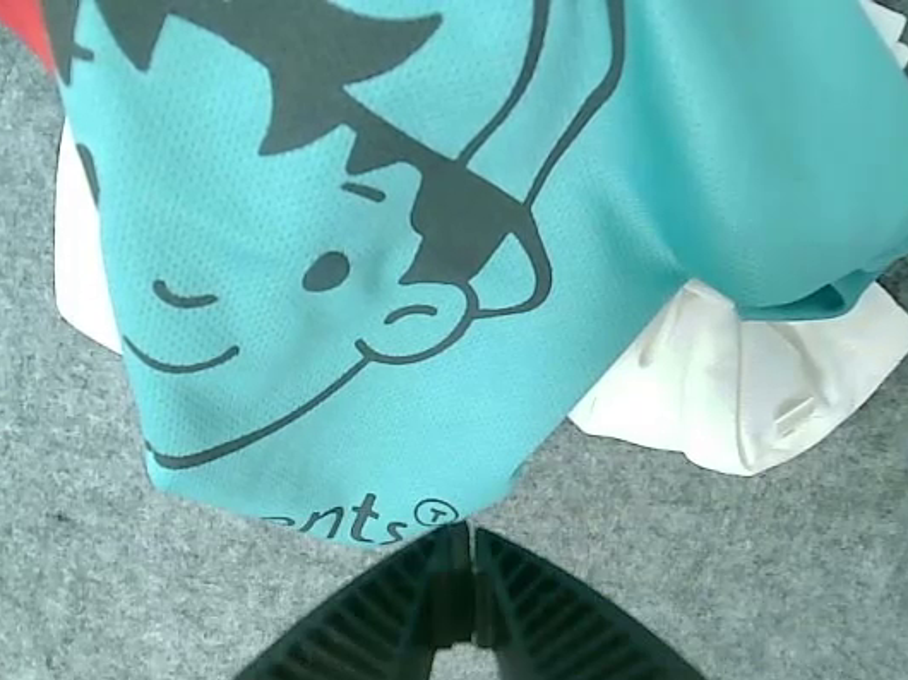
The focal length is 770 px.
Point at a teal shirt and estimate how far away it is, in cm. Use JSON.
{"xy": [401, 225], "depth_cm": 14.3}
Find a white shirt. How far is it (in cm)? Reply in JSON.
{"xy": [763, 382], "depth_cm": 21.9}
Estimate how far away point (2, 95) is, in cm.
26.0
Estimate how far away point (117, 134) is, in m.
0.119
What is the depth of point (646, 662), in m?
0.097
